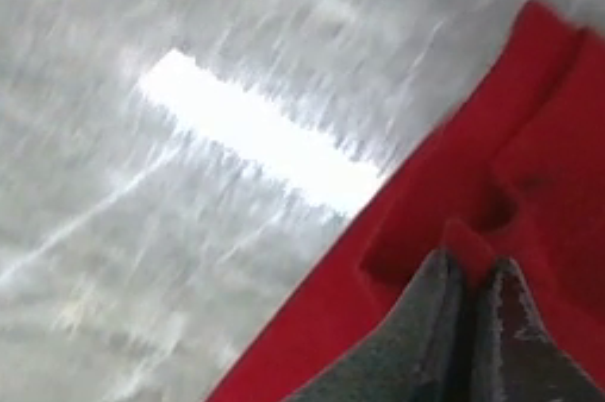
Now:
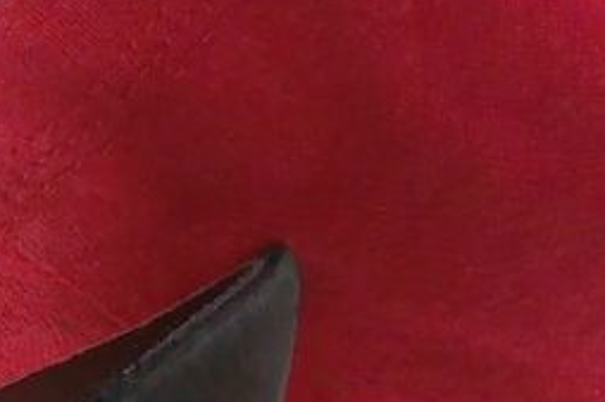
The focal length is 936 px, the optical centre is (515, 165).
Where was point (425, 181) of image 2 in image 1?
out of view
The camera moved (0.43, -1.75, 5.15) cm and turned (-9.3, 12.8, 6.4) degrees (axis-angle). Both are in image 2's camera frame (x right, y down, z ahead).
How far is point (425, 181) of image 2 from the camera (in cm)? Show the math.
Same point in image 1: out of view, so can't triangulate
Depth: about 15.0 cm
